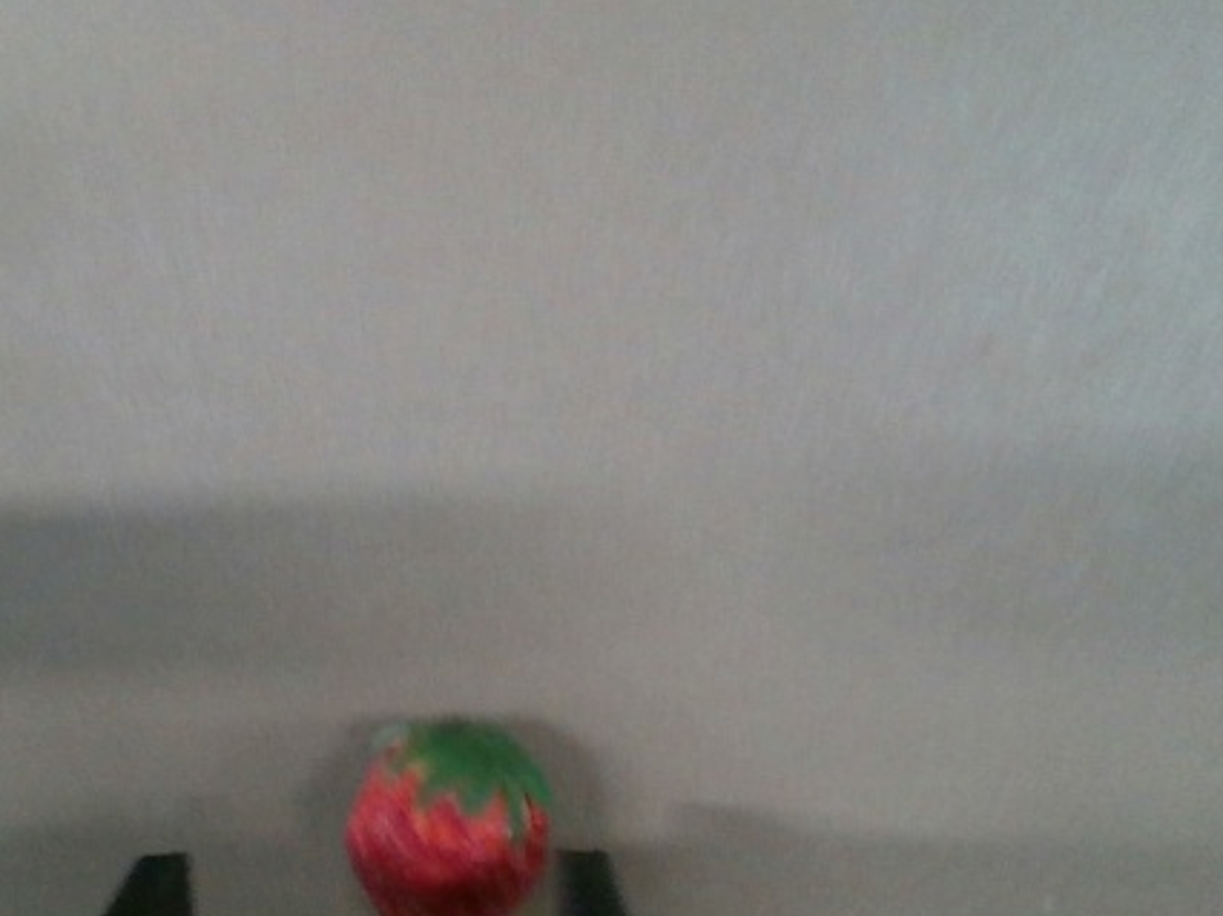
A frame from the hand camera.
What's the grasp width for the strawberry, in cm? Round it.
3
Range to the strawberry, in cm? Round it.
16
